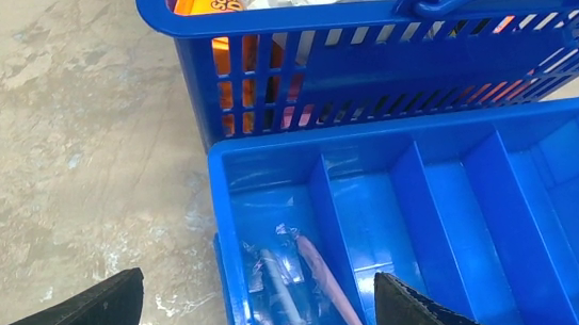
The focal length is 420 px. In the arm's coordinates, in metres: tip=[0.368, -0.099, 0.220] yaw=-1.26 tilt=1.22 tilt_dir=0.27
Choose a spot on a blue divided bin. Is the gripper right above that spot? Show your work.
Blue divided bin: pixel (484, 206)
Where the gripper would land: (243, 322)
Offset right in the picture ≈ 0.229 m
Offset up in the picture ≈ 0.119 m
Picture right, in the arm's axes = (cos(yaw), sin(yaw)) = (cos(-1.26), sin(-1.26)) = (0.306, -0.952)
Picture up, in the arm's axes = (-sin(yaw), cos(yaw)) = (0.952, 0.306)
Move = offset right * picture right + offset up * picture up = 0.229 * (0.306, -0.952) + 0.119 * (0.952, 0.306) = (0.183, -0.182) m
New position = tip + move = (0.368, -0.099) + (0.183, -0.182) = (0.551, -0.281) m
Distance to move = sqrt(0.183^2 + (-0.182)^2) = 0.258 m
Lined up (within 0.02 m)? 0.258 >= 0.02, so no
